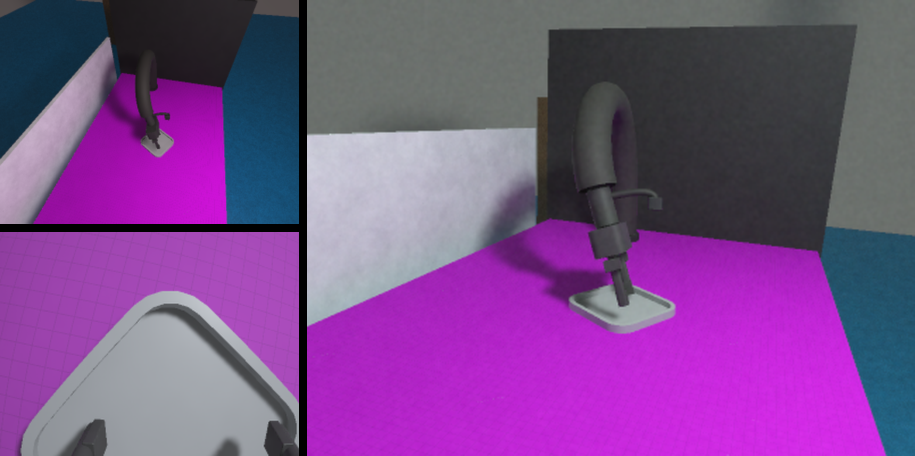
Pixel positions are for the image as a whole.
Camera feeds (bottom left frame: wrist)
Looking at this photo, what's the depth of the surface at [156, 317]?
approximately 7.2 in
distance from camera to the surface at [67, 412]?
approximately 6.7 in
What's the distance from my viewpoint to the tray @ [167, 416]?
approximately 7.0 in
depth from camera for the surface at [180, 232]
approximately 7.6 in
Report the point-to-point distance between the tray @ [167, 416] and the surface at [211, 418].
approximately 1.2 in
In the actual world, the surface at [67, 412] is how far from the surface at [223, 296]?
approximately 5.2 in
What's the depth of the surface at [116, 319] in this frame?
approximately 7.2 in
